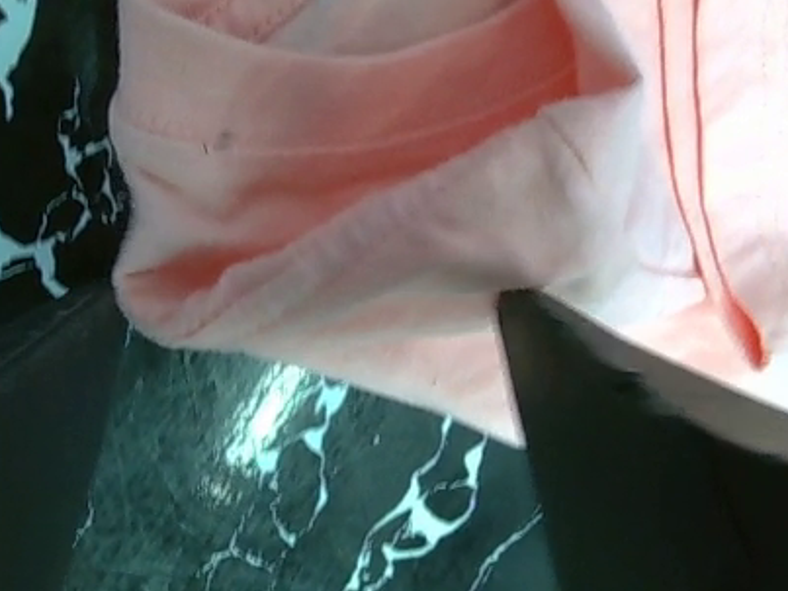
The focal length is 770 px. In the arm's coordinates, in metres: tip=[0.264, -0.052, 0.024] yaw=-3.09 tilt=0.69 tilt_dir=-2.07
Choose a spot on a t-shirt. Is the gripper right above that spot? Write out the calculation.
T-shirt: pixel (595, 47)
Spot straight below the gripper: (308, 305)
Error right in the image ≈ 0.060 m
Error up in the image ≈ 0.048 m
Image right, in the arm's axes = (cos(yaw), sin(yaw)) = (cos(-3.09), sin(-3.09)) = (-0.999, -0.052)
Image up, in the arm's axes = (-sin(yaw), cos(yaw)) = (0.052, -0.999)
Move = error right × image right + error up × image up = 0.060 × (-0.999, -0.052) + 0.048 × (0.052, -0.999) = (-0.057, -0.051) m
Goal = tip + move = (0.264, -0.052) + (-0.057, -0.051) = (0.207, -0.103) m
Distance to move = √((-0.057)² + (-0.051)²) = 0.076 m
Lined up (within 0.02 m)? 0.076 ≥ 0.02, so no
